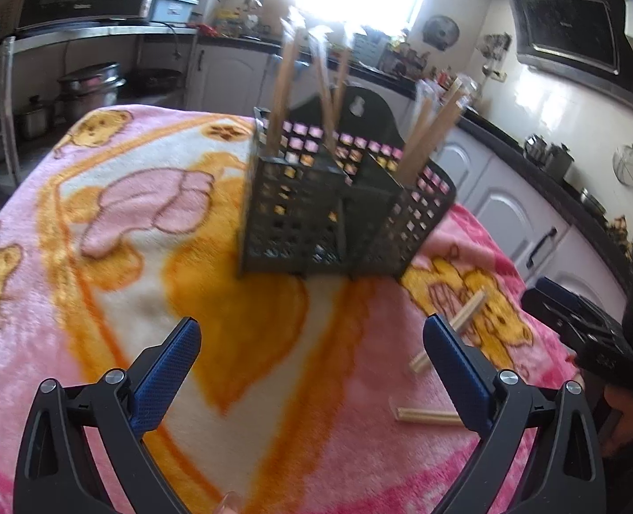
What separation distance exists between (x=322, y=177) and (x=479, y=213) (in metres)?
0.80

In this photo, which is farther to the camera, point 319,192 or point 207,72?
point 207,72

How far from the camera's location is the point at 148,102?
2.891 feet

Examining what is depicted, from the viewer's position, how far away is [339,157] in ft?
0.81

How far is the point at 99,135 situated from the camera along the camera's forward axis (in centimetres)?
32.5

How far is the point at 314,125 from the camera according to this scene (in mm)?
219

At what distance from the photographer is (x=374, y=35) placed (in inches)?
57.04

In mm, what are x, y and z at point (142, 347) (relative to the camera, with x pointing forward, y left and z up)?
(151, 117, -63)

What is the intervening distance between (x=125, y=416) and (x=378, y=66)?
2123 mm

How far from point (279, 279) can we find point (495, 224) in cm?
74.2

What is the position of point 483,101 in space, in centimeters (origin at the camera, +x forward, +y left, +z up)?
(137.9, -115.2, 103.8)

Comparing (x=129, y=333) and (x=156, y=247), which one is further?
(x=156, y=247)

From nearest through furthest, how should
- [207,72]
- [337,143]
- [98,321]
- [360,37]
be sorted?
[98,321], [337,143], [207,72], [360,37]

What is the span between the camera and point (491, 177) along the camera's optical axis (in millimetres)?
728

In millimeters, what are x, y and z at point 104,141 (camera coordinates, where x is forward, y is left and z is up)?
(315, 345, 186)

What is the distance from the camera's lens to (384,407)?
175mm

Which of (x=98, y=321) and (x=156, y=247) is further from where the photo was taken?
(x=156, y=247)

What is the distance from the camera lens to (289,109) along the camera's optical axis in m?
0.20

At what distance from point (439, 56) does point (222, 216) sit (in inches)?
84.74

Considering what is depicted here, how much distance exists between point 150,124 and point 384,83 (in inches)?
51.69

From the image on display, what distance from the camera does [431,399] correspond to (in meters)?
0.19

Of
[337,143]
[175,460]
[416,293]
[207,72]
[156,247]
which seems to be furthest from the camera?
[207,72]

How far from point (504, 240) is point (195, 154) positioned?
78.6cm
